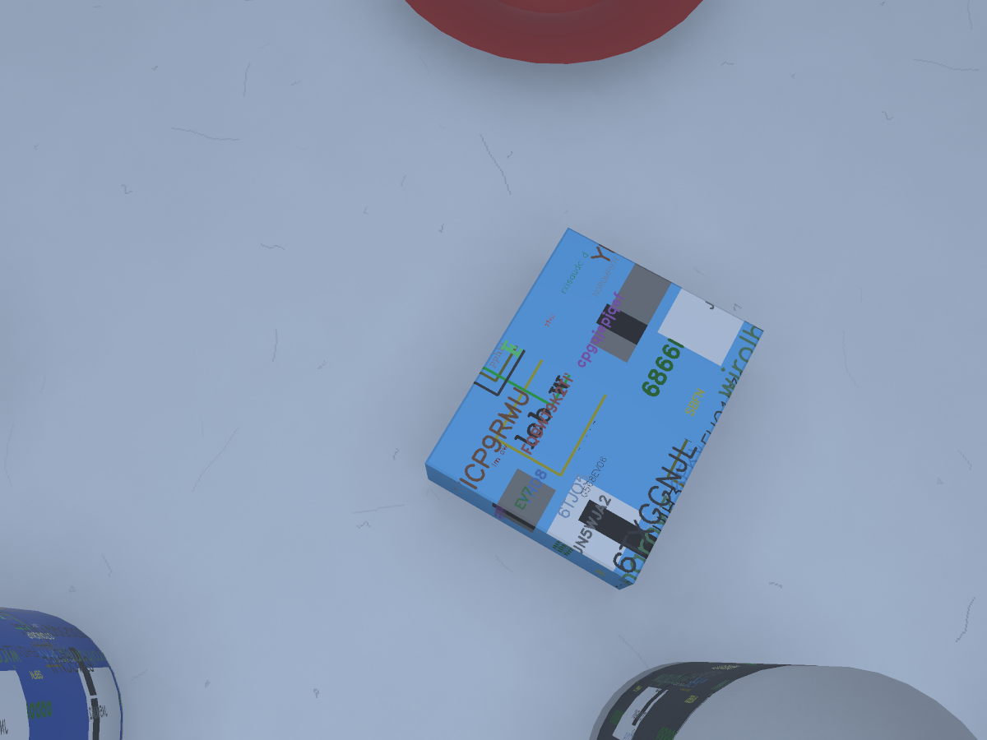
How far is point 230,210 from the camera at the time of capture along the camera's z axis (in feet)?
1.09

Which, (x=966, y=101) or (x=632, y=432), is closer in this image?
(x=632, y=432)

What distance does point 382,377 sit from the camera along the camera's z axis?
1.039 ft

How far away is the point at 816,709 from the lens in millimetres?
164

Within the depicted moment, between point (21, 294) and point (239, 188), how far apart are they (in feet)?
0.28

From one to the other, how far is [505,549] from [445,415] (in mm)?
49

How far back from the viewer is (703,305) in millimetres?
297

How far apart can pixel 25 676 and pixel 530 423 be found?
15.1 centimetres

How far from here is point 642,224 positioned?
0.34m

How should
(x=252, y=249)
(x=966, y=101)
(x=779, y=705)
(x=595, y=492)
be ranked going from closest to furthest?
(x=779, y=705) → (x=595, y=492) → (x=252, y=249) → (x=966, y=101)

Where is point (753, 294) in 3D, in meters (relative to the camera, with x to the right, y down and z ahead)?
(0.094, -0.027, 0.330)

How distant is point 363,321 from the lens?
32.3 centimetres

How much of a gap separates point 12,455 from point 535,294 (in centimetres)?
18.1

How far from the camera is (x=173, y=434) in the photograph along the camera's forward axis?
1.012 feet

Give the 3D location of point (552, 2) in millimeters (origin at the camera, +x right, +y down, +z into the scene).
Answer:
(23, -144, 360)

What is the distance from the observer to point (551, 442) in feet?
0.93

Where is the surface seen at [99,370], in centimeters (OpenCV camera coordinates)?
(-13.5, 0.0, 31.4)

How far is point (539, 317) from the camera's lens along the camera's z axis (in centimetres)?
29.4

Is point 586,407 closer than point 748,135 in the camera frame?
Yes

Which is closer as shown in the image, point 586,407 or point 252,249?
point 586,407

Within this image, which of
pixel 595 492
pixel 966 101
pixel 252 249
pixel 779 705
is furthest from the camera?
pixel 966 101

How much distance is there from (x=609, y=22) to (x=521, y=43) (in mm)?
36

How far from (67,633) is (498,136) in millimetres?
222
